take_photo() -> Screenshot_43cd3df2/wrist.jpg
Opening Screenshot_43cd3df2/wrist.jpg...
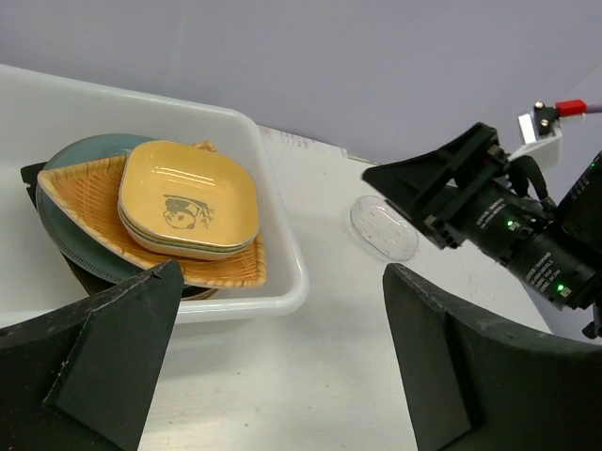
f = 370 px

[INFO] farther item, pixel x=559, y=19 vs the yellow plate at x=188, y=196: pixel x=559, y=19
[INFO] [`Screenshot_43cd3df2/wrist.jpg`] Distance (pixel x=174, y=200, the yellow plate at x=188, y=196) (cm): 2.0
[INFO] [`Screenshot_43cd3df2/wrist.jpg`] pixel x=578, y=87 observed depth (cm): 80.9
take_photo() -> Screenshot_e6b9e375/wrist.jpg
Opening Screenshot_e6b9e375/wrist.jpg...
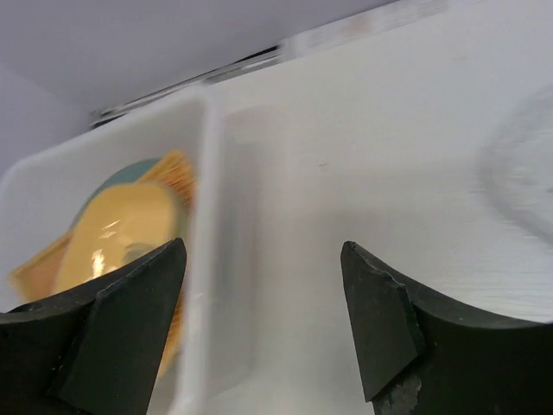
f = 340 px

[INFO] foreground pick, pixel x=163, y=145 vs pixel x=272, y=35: pixel x=163, y=145
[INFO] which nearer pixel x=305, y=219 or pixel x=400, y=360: pixel x=400, y=360
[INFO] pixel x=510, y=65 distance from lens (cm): 31.9
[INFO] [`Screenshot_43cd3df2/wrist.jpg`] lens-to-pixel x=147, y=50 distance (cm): 60.4
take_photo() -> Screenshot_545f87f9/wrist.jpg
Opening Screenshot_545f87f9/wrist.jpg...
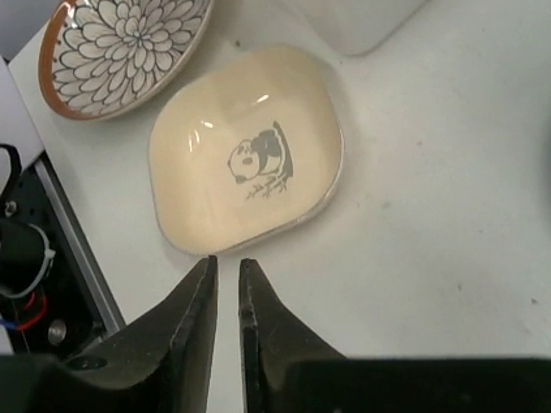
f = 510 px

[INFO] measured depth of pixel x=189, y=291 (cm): 11.5
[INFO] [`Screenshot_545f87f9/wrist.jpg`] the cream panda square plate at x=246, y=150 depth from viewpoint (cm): 38.6
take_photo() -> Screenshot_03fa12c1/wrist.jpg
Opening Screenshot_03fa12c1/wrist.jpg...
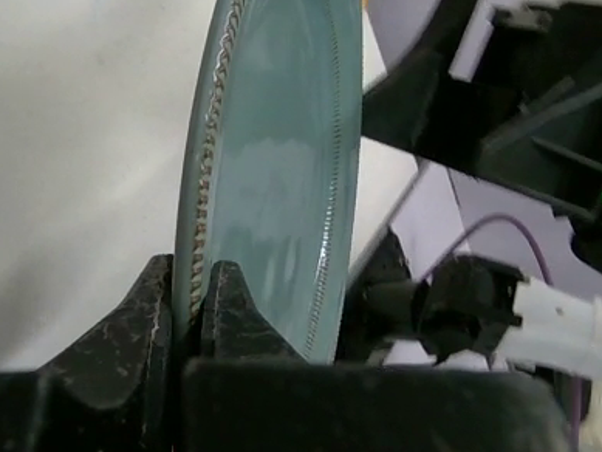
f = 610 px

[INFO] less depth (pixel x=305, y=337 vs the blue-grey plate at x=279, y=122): blue-grey plate at x=279, y=122
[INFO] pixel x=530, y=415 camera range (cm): 3.5
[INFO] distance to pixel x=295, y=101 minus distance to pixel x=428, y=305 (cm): -34.4
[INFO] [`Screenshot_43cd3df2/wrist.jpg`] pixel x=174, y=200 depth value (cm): 39.7
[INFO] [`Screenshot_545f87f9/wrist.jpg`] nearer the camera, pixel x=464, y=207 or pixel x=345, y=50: pixel x=464, y=207
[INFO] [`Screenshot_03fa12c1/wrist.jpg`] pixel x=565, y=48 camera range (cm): 29.8
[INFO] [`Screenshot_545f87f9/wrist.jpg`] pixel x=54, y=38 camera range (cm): 50.3
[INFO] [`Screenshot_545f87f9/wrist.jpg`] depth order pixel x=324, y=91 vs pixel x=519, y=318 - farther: pixel x=324, y=91
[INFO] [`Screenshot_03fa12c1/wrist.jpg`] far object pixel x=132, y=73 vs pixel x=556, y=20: pixel x=132, y=73
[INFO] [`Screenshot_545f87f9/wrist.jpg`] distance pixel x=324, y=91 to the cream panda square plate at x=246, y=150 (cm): 7.4
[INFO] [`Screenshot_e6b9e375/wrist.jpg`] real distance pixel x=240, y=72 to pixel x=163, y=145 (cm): 20.3
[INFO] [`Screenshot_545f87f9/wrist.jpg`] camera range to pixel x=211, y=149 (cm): 39.8
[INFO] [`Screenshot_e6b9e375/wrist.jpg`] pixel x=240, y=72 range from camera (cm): 53.1
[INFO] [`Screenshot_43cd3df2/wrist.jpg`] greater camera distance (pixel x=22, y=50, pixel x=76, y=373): pixel x=22, y=50
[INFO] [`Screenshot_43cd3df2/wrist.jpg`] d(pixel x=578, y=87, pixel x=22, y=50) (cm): 107.8
